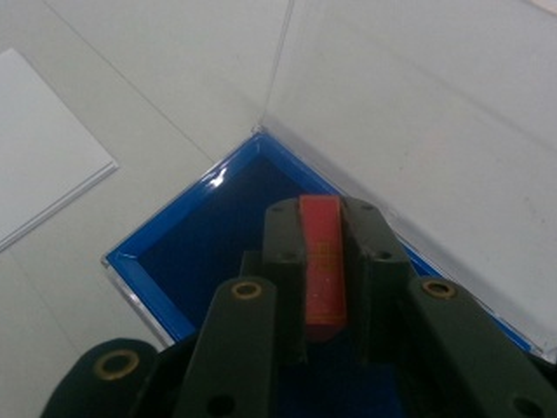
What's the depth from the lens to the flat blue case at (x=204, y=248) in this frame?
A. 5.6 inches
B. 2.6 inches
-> A.
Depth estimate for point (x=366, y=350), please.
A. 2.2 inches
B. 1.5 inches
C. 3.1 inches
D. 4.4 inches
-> C.
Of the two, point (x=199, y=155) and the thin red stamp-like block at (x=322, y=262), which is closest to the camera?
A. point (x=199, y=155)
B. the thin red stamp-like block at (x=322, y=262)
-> B.
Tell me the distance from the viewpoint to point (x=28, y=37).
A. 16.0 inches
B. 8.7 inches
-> B.
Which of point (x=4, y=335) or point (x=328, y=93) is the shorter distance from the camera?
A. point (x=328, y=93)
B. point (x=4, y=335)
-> B.
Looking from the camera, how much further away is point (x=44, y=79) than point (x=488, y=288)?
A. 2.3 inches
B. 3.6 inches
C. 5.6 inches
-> A.
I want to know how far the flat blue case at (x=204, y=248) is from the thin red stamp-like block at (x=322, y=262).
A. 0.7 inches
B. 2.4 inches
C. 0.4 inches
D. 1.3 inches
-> B.
